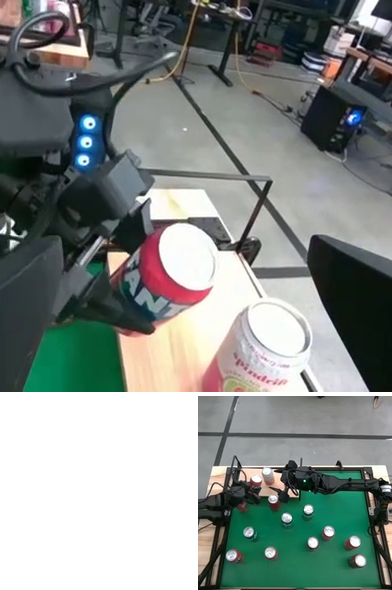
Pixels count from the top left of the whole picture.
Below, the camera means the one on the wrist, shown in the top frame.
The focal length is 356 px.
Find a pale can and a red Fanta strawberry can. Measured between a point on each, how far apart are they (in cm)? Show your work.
Pale can: at (266, 347), depth ≈ 26.9 cm
Red Fanta strawberry can: at (164, 276), depth ≈ 25.4 cm
Gap across the image ≈ 9.8 cm
Depth gap = 26.9 - 25.4 = 1.5 cm
Straight-line distance = √(gap across the image² + depth gap²) = √(9.8² + 1.5²) = 9.9 cm
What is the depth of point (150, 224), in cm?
34.2
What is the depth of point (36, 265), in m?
0.086
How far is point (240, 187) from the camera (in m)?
2.374
